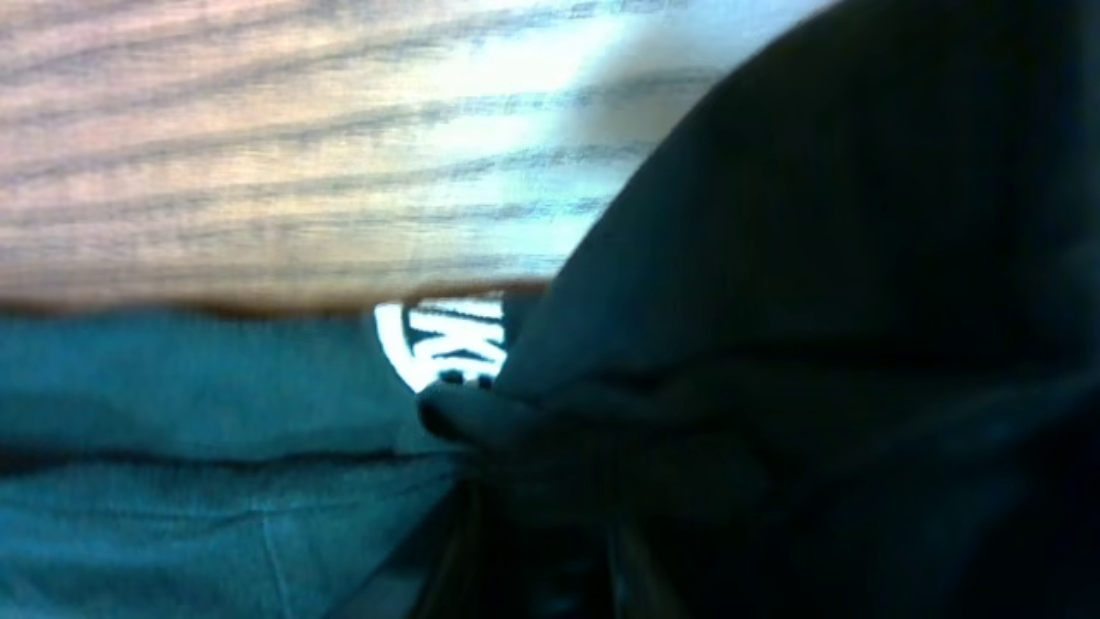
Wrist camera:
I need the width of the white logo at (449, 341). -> approximately 1.3 centimetres
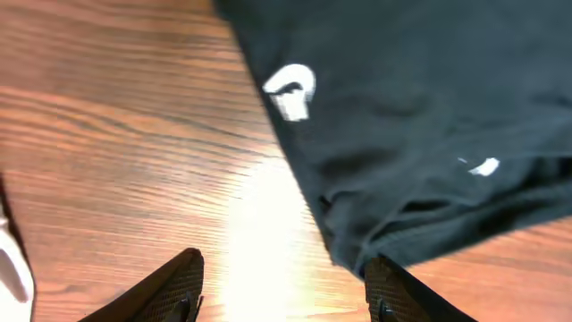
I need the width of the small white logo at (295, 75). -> approximately 2.6 centimetres
